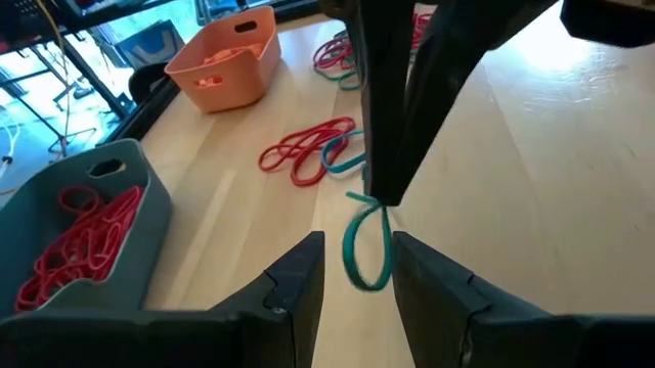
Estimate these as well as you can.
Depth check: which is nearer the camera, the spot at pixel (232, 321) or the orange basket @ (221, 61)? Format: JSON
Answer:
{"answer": "spot at pixel (232, 321)"}
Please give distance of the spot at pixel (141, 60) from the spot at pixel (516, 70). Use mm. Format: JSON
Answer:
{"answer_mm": 2986}
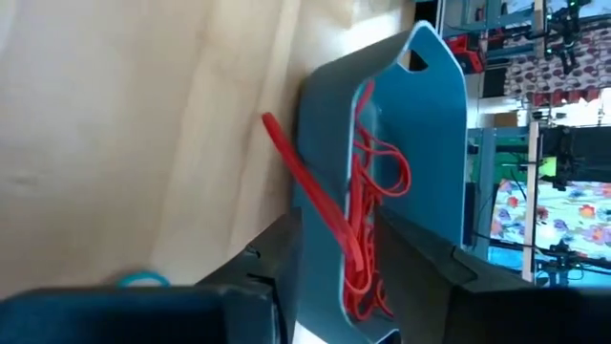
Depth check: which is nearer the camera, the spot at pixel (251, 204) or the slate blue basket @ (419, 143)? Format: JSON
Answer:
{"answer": "spot at pixel (251, 204)"}
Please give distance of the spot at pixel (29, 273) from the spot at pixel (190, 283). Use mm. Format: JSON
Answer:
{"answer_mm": 50}
